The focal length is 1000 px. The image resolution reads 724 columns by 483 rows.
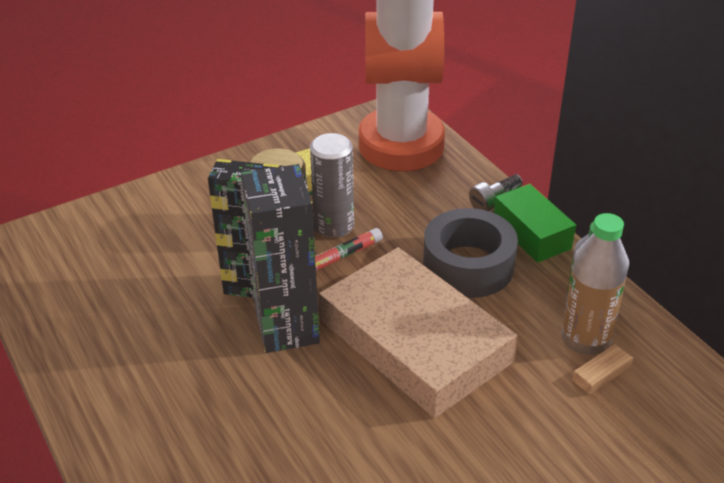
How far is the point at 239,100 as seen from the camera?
2766 mm

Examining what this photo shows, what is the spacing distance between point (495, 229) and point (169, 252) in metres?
0.418

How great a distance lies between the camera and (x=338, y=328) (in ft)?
3.802

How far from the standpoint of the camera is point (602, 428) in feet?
3.481

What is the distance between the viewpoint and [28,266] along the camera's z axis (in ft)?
4.152

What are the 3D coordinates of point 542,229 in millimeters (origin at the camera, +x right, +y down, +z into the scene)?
(227, -16, 1249)

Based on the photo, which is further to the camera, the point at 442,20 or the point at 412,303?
the point at 442,20

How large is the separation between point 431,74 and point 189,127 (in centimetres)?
145.8

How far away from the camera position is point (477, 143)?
2.602 metres

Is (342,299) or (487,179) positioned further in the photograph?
(487,179)

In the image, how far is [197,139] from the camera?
8.608 ft

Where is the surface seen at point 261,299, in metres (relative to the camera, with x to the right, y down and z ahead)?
(-0.110, 0.063, 1.090)

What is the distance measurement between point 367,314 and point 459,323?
0.343ft

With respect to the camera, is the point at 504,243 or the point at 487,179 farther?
the point at 487,179

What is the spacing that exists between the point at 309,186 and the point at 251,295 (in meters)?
0.212

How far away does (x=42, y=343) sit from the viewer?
116.3 centimetres

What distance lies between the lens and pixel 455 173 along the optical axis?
4.613 feet
